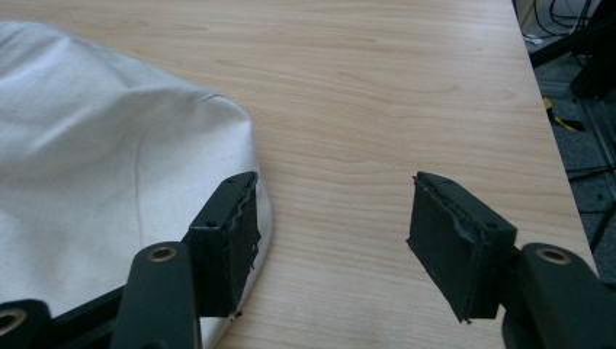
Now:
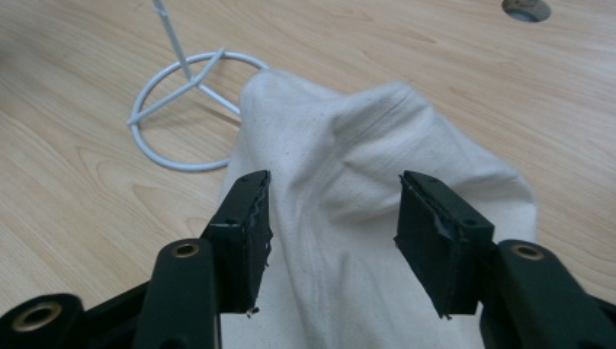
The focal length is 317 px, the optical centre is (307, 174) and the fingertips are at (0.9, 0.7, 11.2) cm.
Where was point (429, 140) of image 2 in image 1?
[62, 66]
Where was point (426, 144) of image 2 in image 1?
[58, 71]
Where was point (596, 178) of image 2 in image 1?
[347, 99]
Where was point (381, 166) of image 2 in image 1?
[6, 102]
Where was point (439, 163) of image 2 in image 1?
[79, 86]
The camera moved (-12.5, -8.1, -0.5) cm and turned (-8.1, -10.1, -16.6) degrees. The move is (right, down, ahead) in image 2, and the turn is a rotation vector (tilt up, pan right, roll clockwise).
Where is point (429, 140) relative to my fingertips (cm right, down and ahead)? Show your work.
Match in image 1: (62, 66)
Lens distortion: small
Corrected for the turn = (62, 66) rotated by (8.1, 10.1, 16.6) degrees = (171, -29)
Parallax in x = 171 − 429 = -258 px
Pixels from centre = 171 − 307 = -136 px
Depth = (focal length × move right − pixels from centre × move ahead) / parallax = (317 × (-12.5) − (-136) × (-0.5)) / (-258) = (-3962.5 − 68) / (-258) = -4030.5 / (-258) = 15.6 cm
Right of the camera = (x − centre x) × depth / focal length = (429 − 307) × 15.6 / 317 = 6.0 cm
Down from the camera = (y − centre y) × depth / focal length = (140 − 174) × 15.6 / 317 = -1.7 cm
Offset = (right, down, depth) − fingertips = (6.0, -1.7, 15.6) − (0.9, 0.7, 11.2) = (5.1, -2.4, 4.4) cm
Between the fingers? no
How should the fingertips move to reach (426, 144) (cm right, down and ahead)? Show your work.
Match in image 1: (58, 71)
Lens distortion: small
Corrected for the turn = (58, 71) rotated by (8.1, 10.1, 16.6) degrees = (167, -25)
Parallax in x = 167 − 426 = -259 px
Pixels from centre = 167 − 307 = -140 px
Depth = (focal length × move right − pixels from centre × move ahead) / parallax = (317 × (-12.5) − (-140) × (-0.5)) / (-259) = (-3962.5 − 70) / (-259) = -4032.5 / (-259) = 15.6 cm
Right of the camera = (x − centre x) × depth / focal length = (426 − 307) × 15.6 / 317 = 5.9 cm
Down from the camera = (y − centre y) × depth / focal length = (144 − 174) × 15.6 / 317 = -1.5 cm
Offset = (right, down, depth) − fingertips = (5.9, -1.5, 15.6) − (0.9, 0.7, 11.2) = (5.0, -2.2, 4.4) cm
Between the fingers? no
